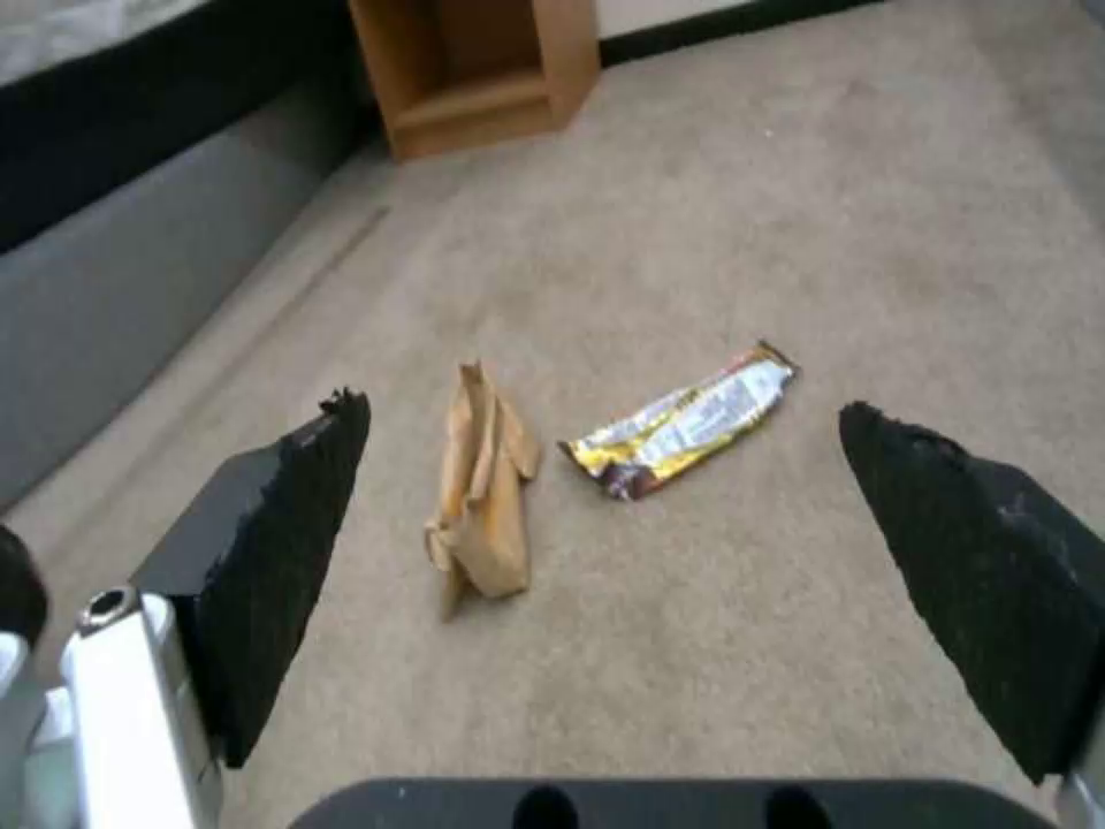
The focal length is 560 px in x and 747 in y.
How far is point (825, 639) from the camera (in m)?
0.335
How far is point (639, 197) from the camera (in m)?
0.814
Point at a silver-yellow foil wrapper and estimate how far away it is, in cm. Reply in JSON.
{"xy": [683, 423], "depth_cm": 47.3}
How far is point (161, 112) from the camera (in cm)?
87.7
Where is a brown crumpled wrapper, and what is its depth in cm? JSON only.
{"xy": [484, 496], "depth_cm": 42.7}
